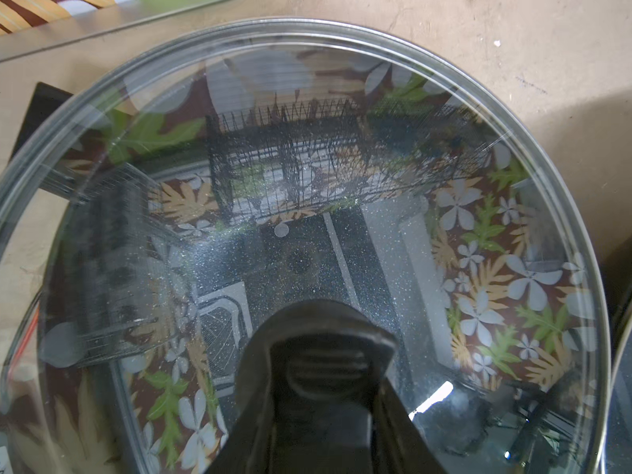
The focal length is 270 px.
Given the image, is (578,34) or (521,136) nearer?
(521,136)

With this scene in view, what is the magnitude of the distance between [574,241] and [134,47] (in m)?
0.380

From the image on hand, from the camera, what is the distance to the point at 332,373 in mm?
71

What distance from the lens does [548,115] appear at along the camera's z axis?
0.233 m

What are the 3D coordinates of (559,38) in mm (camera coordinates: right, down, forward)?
(226, -171, 233)

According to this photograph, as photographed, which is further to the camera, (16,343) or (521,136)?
(16,343)

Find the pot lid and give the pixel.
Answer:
[319,164]

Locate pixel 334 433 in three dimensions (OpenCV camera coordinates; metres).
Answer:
(0.005, 0.048, 0.069)

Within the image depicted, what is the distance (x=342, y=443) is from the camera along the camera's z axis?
0.066 meters

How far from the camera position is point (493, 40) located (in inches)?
9.28

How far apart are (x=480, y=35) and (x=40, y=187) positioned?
334 mm

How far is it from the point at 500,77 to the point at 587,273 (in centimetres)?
18.7

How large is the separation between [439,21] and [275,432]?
0.314 m

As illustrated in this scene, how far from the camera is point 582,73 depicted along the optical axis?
23.2 centimetres

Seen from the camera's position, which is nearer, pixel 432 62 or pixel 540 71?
pixel 432 62

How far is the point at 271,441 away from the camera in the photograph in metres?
0.066

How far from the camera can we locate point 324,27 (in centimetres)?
12.2

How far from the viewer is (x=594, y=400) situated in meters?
0.135
